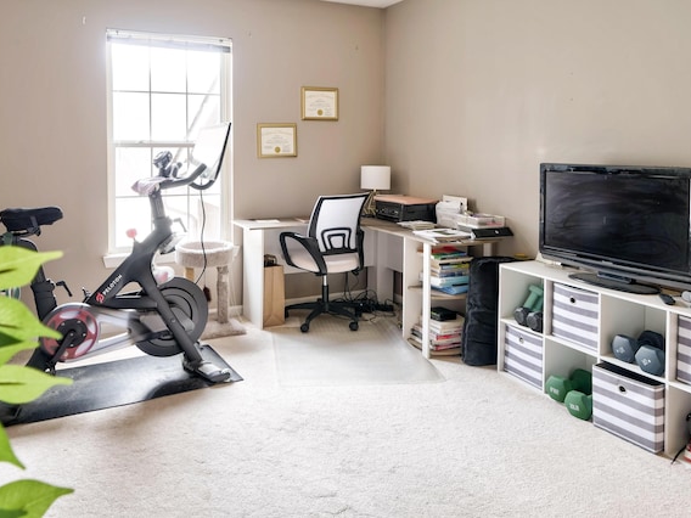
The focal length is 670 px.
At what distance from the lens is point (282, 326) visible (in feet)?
16.6

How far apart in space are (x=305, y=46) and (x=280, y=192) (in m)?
1.18

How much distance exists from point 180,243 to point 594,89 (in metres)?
2.87

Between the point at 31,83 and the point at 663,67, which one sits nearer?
the point at 663,67

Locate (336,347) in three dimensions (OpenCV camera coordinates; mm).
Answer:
(-63, 599, 4551)

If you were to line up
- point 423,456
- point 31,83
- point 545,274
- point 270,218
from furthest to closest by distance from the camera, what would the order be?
point 270,218 > point 31,83 > point 545,274 > point 423,456

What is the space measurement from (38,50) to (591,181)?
140 inches

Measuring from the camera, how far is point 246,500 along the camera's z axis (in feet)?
8.54

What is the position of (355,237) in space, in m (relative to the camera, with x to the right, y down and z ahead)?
(0.08, -0.16, 4.98)

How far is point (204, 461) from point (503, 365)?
6.40 ft

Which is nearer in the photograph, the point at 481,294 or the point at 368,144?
the point at 481,294

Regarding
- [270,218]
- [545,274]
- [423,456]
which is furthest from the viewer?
[270,218]

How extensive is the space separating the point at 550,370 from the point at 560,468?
904 mm

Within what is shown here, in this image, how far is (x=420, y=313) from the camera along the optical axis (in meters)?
4.69

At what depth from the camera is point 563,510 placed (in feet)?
8.38

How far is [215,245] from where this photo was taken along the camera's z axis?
15.5 feet

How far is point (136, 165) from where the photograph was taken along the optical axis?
4.88m

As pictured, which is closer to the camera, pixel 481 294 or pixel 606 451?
pixel 606 451

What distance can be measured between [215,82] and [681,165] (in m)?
3.32

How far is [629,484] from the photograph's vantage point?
276 centimetres

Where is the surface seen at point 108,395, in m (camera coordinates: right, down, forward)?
(-1.29, 0.75, 3.62)

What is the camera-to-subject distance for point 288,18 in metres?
5.23

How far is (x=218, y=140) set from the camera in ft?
13.0
